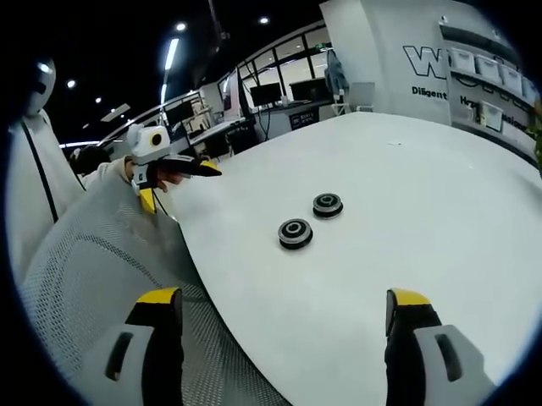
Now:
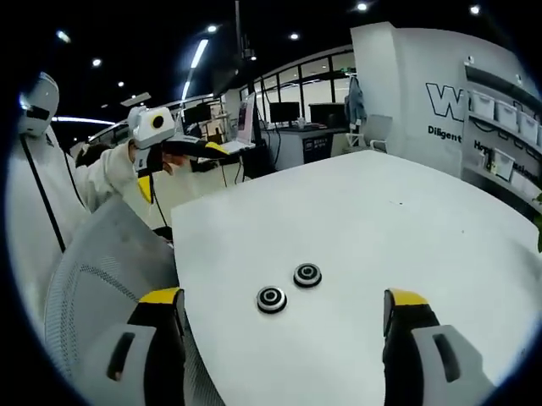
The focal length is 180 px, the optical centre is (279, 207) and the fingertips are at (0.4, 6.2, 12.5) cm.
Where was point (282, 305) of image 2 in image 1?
[308, 237]
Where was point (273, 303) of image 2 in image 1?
[297, 234]
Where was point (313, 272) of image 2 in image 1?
[333, 200]
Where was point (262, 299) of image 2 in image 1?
[285, 232]
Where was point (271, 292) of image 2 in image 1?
[294, 224]
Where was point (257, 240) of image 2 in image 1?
[266, 190]
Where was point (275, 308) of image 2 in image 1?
[300, 241]
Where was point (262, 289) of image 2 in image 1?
[284, 223]
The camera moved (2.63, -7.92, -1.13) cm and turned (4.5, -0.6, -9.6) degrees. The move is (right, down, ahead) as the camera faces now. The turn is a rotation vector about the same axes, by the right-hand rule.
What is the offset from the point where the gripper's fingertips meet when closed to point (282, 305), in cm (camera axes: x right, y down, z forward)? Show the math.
Same point in image 1: (308, 237)
Lens distortion: too large to triangulate
Estimated depth ≈ 22.7 cm
Right of the camera ≈ 0.4 cm
Down from the camera ≈ 13.9 cm
Offset = (right, down, depth) - fingertips = (0.4, 13.9, 22.7) - (0.4, 6.2, 12.5) = (0.0, 7.7, 10.2) cm
Would the fingertips close on that exact spot? no
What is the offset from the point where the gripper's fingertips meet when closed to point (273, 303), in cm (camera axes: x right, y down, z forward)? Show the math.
Same point in image 1: (297, 234)
Lens distortion: too large to triangulate
Estimated depth ≈ 22.4 cm
Right of the camera ≈ -0.9 cm
Down from the camera ≈ 13.3 cm
Offset = (right, down, depth) - fingertips = (-0.9, 13.3, 22.4) - (0.4, 6.2, 12.5) = (-1.3, 7.1, 9.9) cm
Would the fingertips close on that exact spot? no
